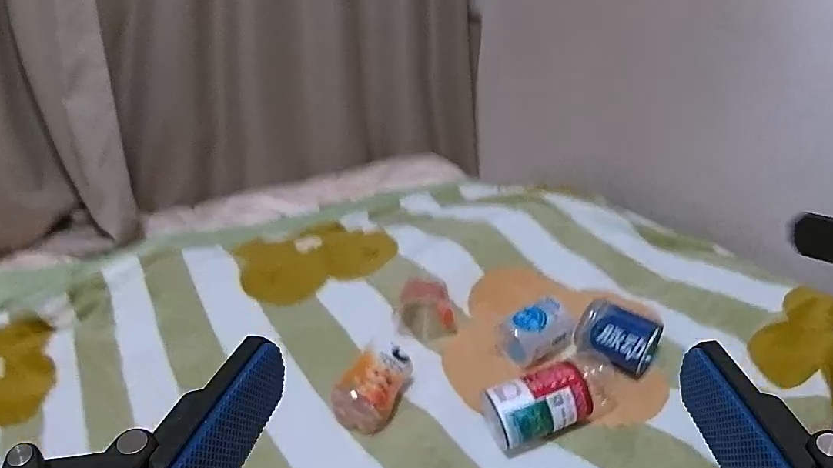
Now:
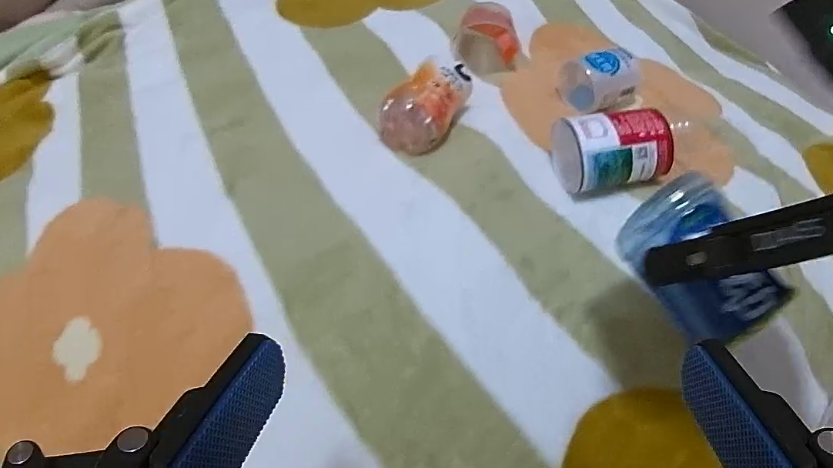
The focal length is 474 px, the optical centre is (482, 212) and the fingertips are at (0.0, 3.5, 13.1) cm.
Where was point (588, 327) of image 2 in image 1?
out of view
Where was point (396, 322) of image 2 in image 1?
out of view
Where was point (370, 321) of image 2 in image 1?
out of view
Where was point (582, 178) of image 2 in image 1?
[507, 438]
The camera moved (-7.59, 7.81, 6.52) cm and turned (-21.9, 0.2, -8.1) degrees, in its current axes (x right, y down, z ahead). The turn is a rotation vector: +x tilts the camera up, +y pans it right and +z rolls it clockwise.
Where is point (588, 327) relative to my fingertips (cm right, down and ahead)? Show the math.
Same point in image 1: out of view, so can't triangulate
Depth by eye ≈ 30.0 cm
Right of the camera ≈ 7.0 cm
Down from the camera ≈ 7.5 cm
From the fingertips = (right, down, depth) − fingertips = (7.0, 7.5, 30.0) − (0.0, 3.5, 13.1) = (7.0, 4.0, 16.9) cm
Between the fingers? no
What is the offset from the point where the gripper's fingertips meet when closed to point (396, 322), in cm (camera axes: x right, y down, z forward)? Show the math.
Same point in image 1: out of view, so can't triangulate
Depth by eye ≈ 28.3 cm
Right of the camera = (x − centre x) × depth / focal length = (396 − 482) × 28.3 / 474 = -5.1 cm
Down from the camera = (y − centre y) × depth / focal length = (322 − 212) × 28.3 / 474 = 6.6 cm
From the fingertips = (right, down, depth) − fingertips = (-5.1, 6.6, 28.3) − (0.0, 3.5, 13.1) = (-5.1, 3.1, 15.2) cm
Between the fingers? no
